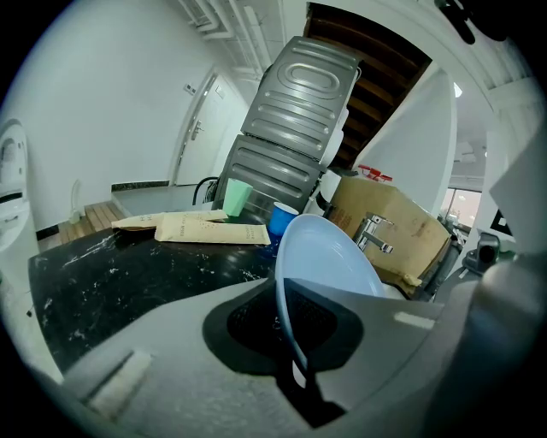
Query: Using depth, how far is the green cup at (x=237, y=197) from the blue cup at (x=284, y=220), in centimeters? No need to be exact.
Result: Approx. 14 cm
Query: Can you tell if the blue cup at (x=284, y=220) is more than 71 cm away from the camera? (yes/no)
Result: No
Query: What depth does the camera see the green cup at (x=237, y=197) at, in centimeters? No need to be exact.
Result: Approx. 32 cm
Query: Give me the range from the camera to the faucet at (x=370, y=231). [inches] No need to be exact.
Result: Approx. 14 in
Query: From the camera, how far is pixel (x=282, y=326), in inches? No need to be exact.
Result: Approx. 3 in
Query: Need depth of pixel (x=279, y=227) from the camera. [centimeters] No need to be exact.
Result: Approx. 35 cm
